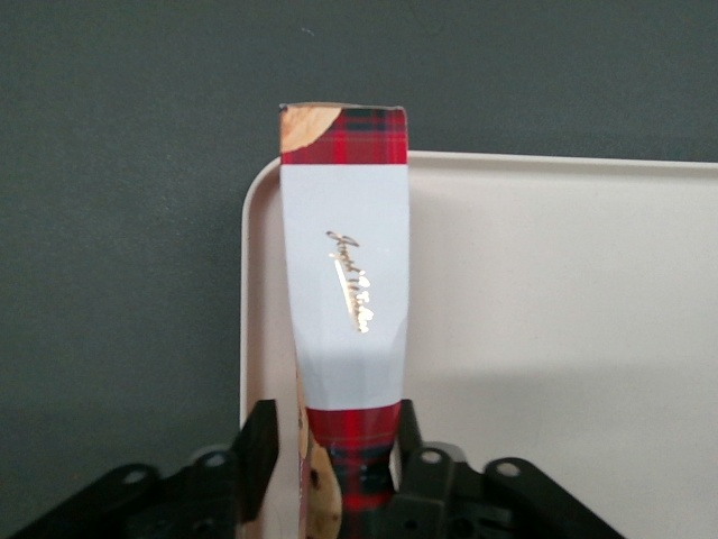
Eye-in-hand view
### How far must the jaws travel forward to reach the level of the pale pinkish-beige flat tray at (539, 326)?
0.06 m.

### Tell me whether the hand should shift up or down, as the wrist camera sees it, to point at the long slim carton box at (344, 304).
Up.

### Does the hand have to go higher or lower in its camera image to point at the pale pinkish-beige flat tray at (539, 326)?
Up.

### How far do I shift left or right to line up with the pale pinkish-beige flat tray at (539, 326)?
Right by 0.10 m.

